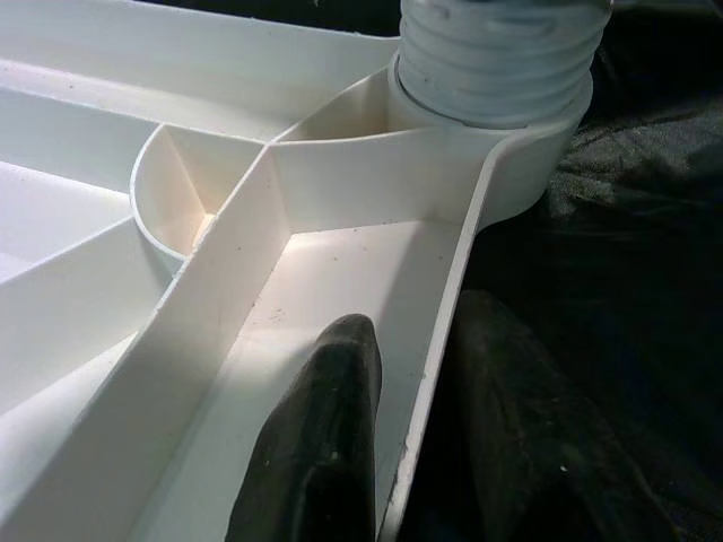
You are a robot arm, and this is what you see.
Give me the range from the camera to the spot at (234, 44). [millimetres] around 164 mm
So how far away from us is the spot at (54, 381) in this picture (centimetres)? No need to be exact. around 12 cm
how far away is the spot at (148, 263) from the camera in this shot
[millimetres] around 120 mm
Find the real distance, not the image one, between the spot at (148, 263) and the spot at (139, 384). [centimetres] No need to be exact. around 4 cm
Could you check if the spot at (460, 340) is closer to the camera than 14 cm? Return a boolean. true
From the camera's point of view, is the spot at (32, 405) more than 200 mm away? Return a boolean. false
